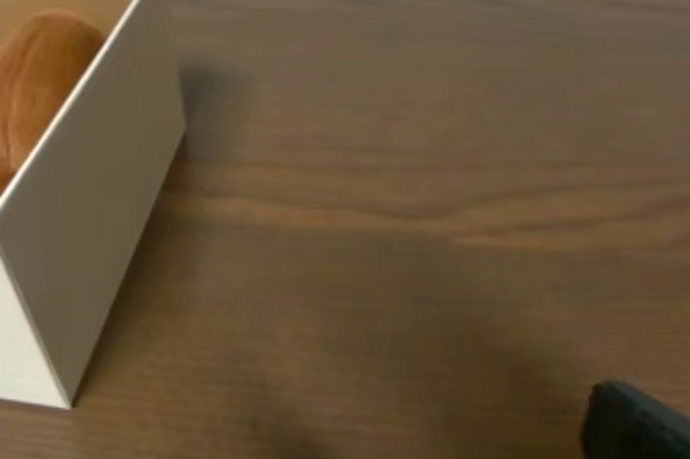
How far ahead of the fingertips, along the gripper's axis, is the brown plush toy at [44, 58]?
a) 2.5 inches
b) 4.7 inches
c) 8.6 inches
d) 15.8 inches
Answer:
c)
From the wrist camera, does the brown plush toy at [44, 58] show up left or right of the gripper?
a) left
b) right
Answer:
a)
